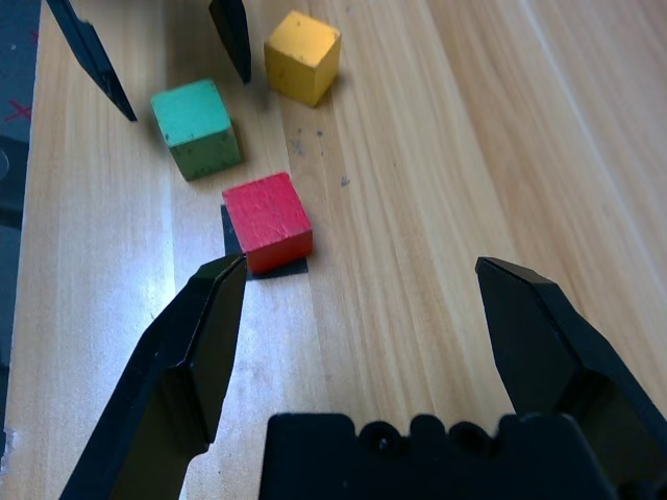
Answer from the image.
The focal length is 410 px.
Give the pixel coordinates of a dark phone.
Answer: not in this picture
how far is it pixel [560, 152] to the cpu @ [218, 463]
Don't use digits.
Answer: no cpu visible
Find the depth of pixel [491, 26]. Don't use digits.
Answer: thirty-five centimetres
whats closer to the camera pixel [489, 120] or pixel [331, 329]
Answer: pixel [331, 329]
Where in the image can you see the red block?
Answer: [268, 219]
